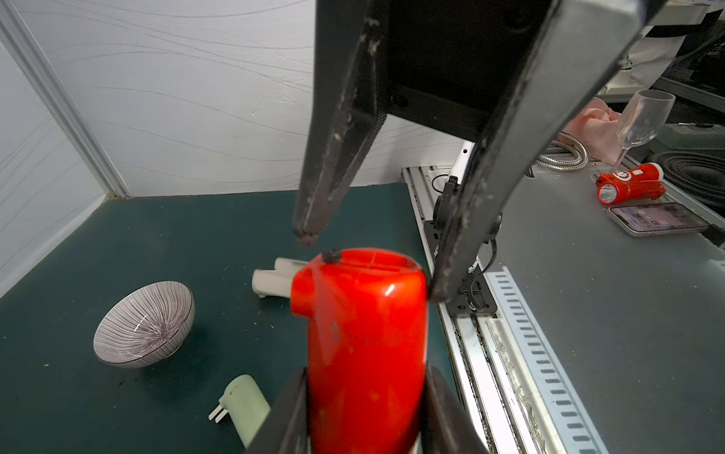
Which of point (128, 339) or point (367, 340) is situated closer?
point (367, 340)

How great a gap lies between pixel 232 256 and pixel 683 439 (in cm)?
63.4

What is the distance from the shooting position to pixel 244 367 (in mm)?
373

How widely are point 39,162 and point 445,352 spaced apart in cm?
81.8

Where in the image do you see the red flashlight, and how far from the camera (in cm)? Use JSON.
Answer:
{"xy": [367, 321], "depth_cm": 7.3}

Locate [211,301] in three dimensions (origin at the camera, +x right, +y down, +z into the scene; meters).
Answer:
(-0.239, 0.110, 0.449)

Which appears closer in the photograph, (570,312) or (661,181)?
(570,312)

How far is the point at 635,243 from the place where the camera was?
49.6 centimetres

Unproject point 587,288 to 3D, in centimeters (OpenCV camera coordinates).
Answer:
(34.5, 8.8, 43.4)

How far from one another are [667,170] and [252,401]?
1.285 metres

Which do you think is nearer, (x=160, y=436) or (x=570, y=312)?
(x=160, y=436)

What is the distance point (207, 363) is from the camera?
379 millimetres

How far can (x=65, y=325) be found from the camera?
0.431 metres

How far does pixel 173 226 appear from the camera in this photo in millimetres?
594

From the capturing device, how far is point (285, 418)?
0.233 ft

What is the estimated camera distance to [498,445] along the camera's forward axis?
30.3 centimetres

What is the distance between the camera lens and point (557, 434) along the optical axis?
0.305 metres

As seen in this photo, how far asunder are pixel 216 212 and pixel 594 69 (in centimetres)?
67.2
